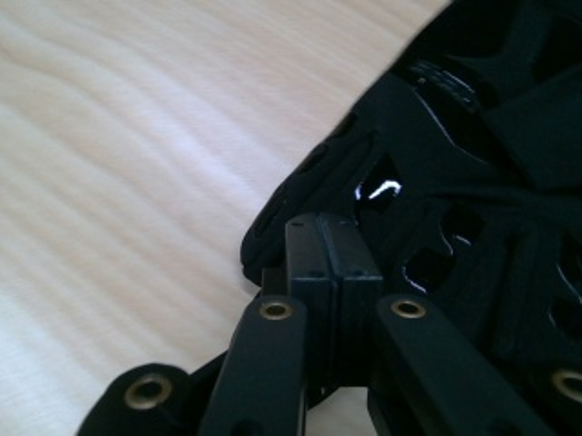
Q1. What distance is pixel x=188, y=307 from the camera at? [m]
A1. 0.113

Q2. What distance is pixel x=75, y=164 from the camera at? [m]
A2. 0.129

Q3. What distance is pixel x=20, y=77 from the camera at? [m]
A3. 0.141

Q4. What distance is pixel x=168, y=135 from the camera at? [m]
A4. 0.135

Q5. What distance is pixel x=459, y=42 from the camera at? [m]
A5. 0.167

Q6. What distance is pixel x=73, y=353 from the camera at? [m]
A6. 0.106

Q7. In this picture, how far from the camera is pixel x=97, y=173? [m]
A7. 0.128

